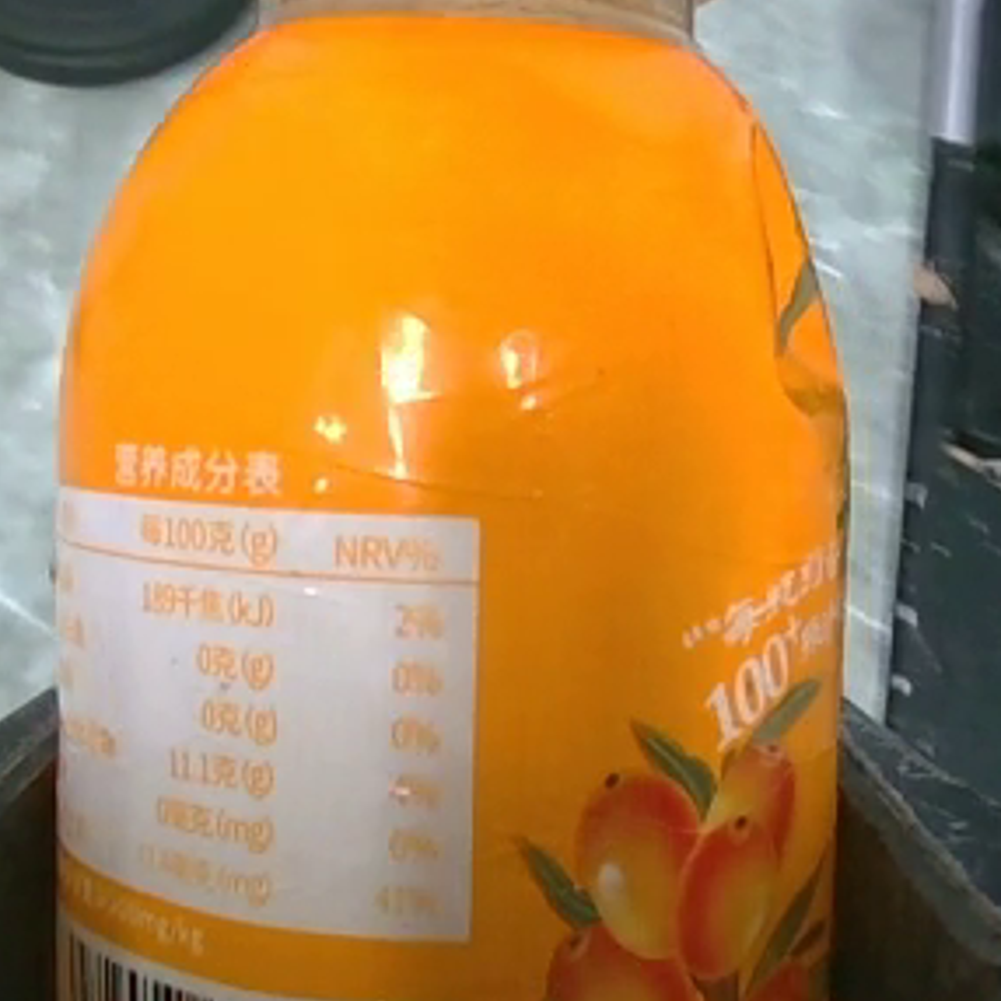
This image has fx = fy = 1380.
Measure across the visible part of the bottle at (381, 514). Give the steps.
Physical span: about 5.5 cm
Edge pixels: (57, 514), (841, 514)
Span in pixels = 841 - 57 = 784 px
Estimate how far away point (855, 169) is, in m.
0.449
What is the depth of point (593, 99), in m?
0.090
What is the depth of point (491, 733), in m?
0.083
